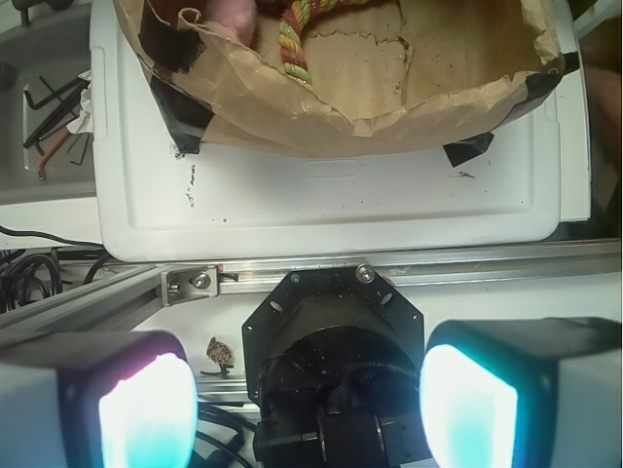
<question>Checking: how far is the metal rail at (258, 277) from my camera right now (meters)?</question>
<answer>0.271 meters</answer>
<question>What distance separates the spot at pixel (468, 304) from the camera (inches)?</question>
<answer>10.8 inches</answer>
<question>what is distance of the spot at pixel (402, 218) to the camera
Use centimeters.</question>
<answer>27.2 centimeters</answer>
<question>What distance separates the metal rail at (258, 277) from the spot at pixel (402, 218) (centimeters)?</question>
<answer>13.2 centimeters</answer>
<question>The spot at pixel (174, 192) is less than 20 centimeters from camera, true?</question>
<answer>No</answer>
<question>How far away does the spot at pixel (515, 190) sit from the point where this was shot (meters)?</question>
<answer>0.274 meters</answer>
